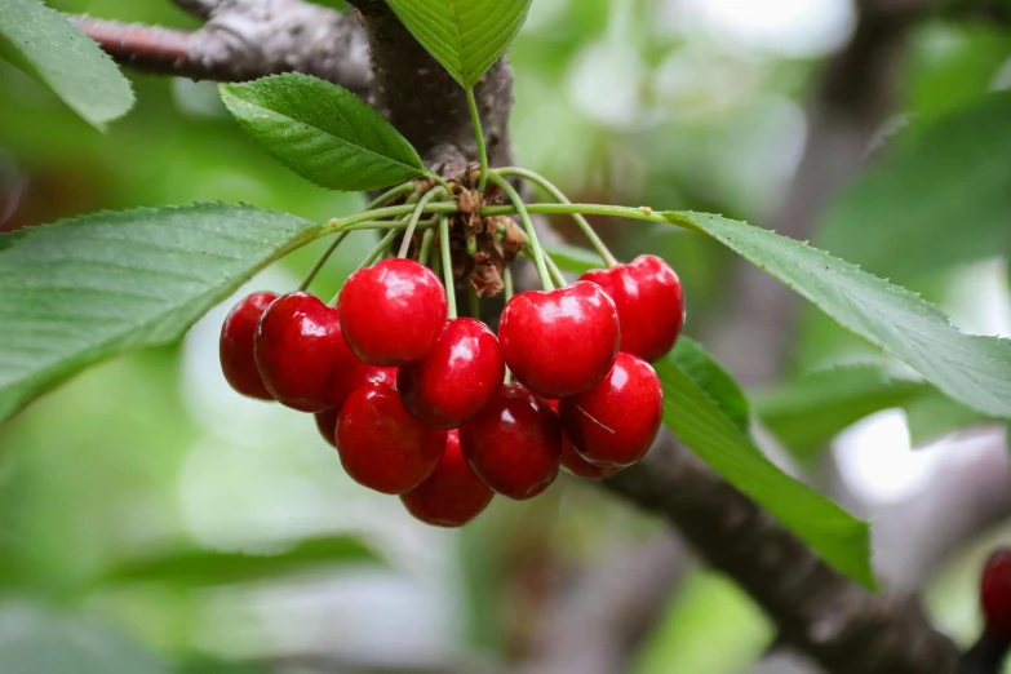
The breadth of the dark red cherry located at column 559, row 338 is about 21 mm.
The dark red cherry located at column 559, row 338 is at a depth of 248 mm.
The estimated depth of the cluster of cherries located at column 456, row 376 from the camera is 252 mm.
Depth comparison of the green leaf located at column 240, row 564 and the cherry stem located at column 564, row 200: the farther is the green leaf.
